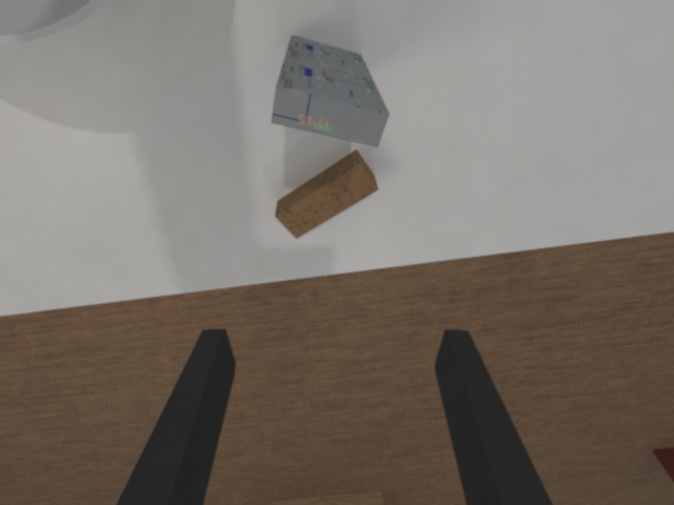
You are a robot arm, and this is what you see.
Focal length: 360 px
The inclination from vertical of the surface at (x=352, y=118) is 90 degrees.
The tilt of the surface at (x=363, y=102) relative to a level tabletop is 89 degrees.
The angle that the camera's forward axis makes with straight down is 39 degrees.
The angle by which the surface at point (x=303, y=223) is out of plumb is 90 degrees.
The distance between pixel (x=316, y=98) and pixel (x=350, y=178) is 13.5 cm.
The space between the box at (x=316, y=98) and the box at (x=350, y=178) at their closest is 5.4 cm.
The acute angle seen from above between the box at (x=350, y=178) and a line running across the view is 34 degrees.
